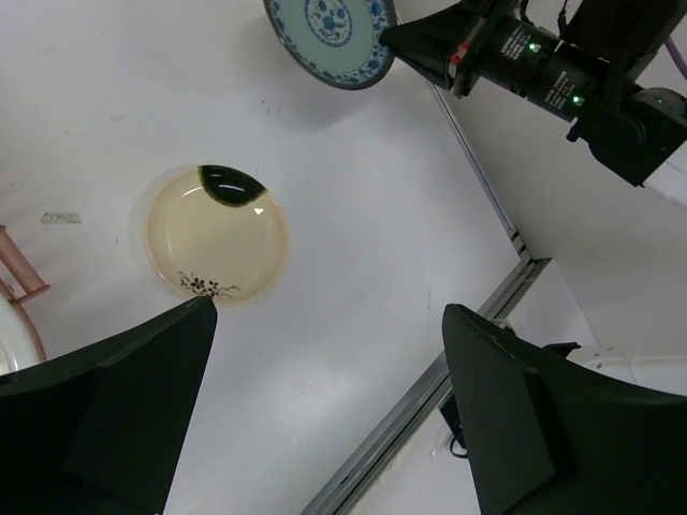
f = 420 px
**Question:** how far away is pixel (477,372) from the camera in this shot
Roughly is fine. Write numbers in words.
**Answer:** eleven centimetres

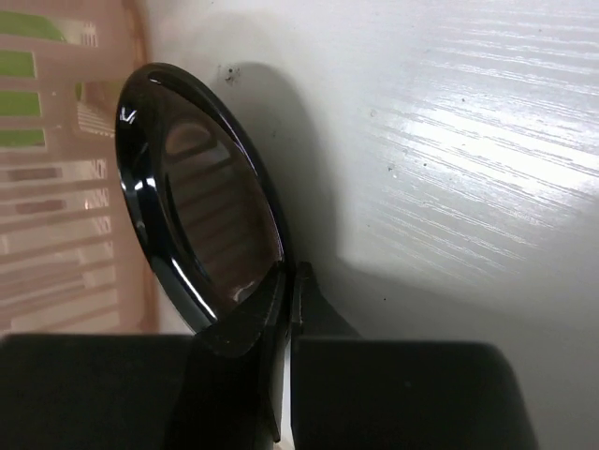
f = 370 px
**Question:** how far away is pixel (288,262) from the camera in this shot
Roughly is fine. Write numbers in words.
**Answer:** thirteen centimetres

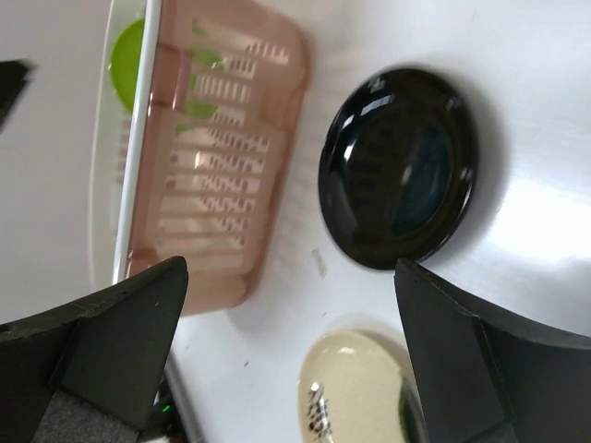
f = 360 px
**Question:** how far away is pixel (152,315) from the camera in this shot
Roughly is fine. Write numbers in words.
**Answer:** twelve centimetres

